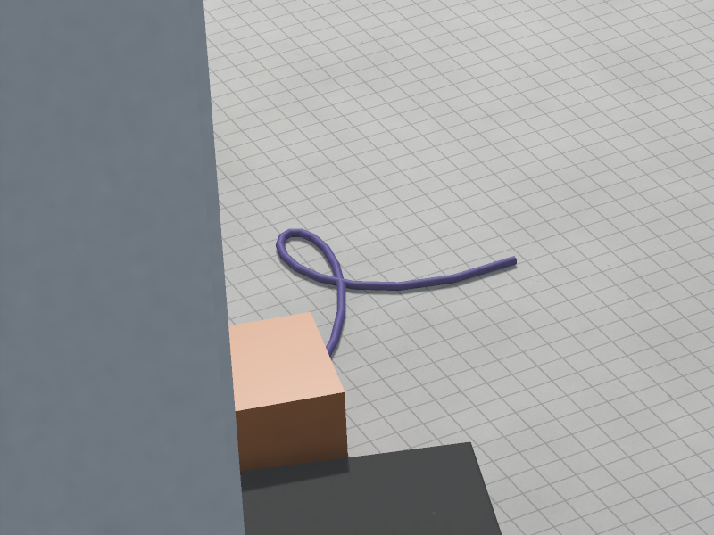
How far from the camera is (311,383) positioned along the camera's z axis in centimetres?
83.7

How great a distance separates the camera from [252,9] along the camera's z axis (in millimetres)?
1139

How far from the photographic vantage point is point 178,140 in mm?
514

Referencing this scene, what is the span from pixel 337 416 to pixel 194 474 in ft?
0.933

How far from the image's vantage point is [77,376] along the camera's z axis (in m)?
0.533

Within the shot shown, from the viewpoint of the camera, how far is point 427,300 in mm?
954

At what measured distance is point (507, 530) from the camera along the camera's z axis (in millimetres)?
847

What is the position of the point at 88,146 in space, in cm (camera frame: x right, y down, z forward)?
(-4.9, -2.2, 50.8)

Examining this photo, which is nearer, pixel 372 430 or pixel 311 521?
pixel 311 521

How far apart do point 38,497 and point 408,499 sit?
11.21 inches

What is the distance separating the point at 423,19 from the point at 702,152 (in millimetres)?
151

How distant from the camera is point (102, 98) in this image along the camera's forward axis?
1.653 ft

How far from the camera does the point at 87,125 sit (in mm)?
506

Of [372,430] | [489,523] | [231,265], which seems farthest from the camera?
[231,265]

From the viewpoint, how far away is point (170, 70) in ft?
1.659

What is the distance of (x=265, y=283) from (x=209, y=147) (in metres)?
0.447

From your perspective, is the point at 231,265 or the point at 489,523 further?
the point at 231,265

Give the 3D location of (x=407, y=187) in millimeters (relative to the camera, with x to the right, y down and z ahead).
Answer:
(18, -29, 1017)

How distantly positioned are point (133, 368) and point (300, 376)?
30.6cm

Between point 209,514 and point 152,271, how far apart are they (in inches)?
2.37

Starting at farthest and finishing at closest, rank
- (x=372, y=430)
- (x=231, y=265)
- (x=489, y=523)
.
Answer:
(x=231, y=265) > (x=372, y=430) > (x=489, y=523)

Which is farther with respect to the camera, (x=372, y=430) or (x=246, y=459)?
(x=372, y=430)

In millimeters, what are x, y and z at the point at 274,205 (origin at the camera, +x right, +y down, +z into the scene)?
(-30, -22, 1010)
